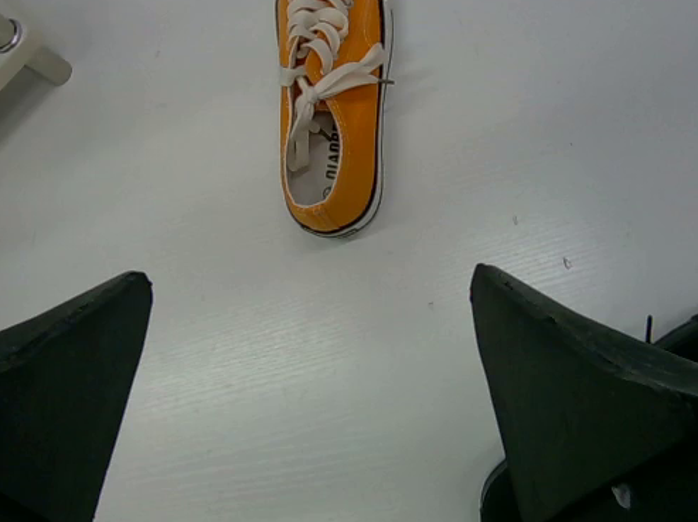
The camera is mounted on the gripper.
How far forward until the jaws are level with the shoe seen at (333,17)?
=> About 10.3 inches.
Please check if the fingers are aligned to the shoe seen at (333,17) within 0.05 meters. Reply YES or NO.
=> NO.
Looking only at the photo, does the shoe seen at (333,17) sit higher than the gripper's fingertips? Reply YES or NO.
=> YES.
